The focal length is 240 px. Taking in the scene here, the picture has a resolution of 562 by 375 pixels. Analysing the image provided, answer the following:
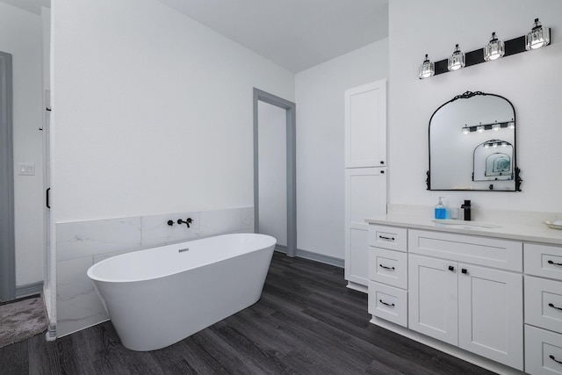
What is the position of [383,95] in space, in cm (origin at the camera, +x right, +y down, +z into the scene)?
(103, -93, 244)

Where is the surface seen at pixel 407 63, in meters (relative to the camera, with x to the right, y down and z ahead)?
(1.16, -1.14, 2.22)

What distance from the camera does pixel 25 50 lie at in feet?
7.88

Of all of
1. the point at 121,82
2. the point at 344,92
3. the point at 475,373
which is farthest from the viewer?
the point at 344,92

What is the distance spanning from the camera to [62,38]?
1790mm

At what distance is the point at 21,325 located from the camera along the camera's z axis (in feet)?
6.30

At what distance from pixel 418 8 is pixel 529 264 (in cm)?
217

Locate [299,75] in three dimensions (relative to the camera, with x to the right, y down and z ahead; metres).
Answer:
(0.29, -1.73, 3.72)

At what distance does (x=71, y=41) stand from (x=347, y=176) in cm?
267

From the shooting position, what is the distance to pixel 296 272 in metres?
3.10

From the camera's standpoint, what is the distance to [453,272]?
1.57 meters

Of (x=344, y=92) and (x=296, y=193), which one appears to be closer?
(x=344, y=92)

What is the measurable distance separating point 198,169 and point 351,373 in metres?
2.16

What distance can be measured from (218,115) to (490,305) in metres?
2.81

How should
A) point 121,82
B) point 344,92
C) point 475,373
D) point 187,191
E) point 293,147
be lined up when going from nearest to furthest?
point 475,373 → point 121,82 → point 187,191 → point 344,92 → point 293,147

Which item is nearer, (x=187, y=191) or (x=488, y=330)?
(x=488, y=330)

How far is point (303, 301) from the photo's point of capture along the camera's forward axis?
2340 mm

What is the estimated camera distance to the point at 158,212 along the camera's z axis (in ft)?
7.47

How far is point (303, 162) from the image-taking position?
12.0 ft

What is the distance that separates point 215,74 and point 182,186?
133 cm

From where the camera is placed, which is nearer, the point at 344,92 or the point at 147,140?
the point at 147,140

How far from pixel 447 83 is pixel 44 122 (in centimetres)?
369

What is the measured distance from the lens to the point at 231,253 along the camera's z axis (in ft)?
8.47
